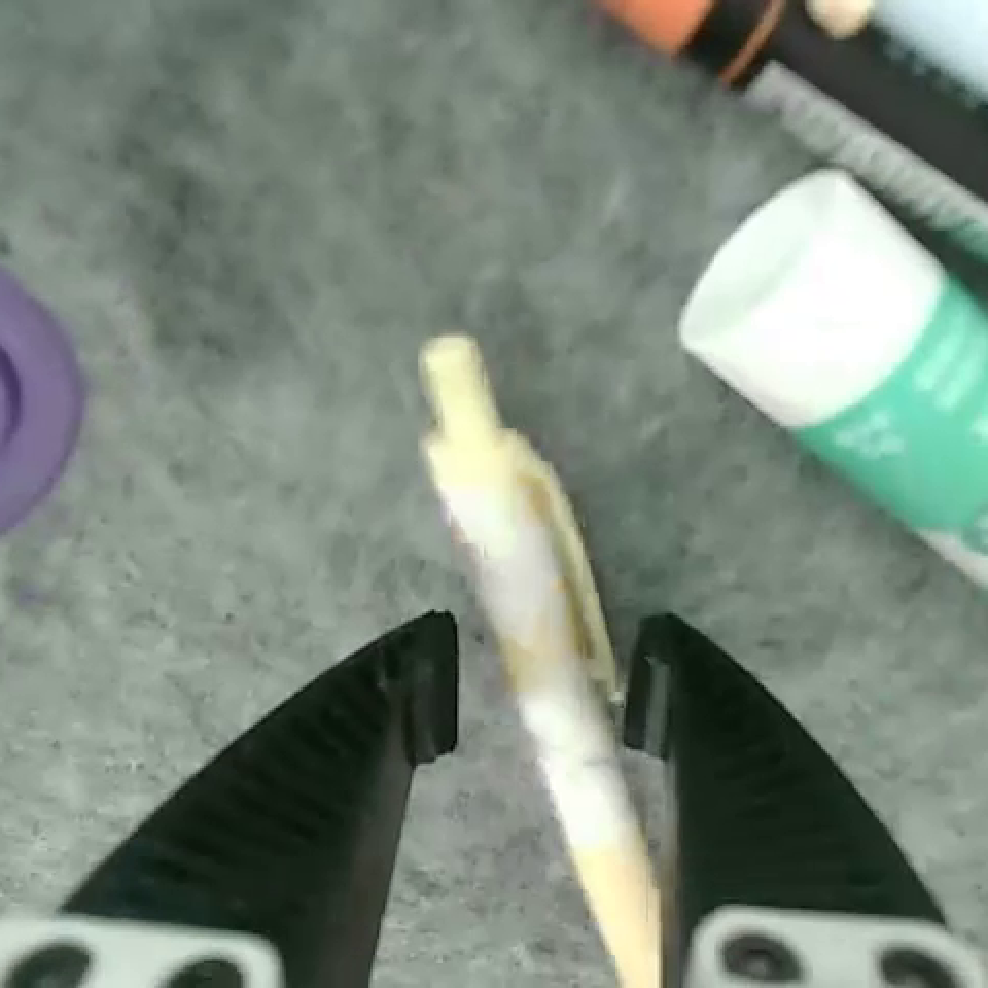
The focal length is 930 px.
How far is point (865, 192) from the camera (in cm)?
9.0
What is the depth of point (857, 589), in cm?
11.6
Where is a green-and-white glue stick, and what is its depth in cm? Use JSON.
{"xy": [927, 433], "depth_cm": 8.3}
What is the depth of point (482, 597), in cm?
12.1
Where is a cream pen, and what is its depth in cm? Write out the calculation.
Pixel: (530, 600)
Endpoints: (508, 676), (608, 640)
Size in pixels = sqrt((608 - 508)**2 + (676 - 640)**2) = 106 px
Physical size ~ 1.4 cm
Depth = focal length * physical size / size in pixels = 930 * 1.4 / 106 = 12.3 cm
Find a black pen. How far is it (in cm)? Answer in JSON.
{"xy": [927, 184], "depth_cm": 8.5}
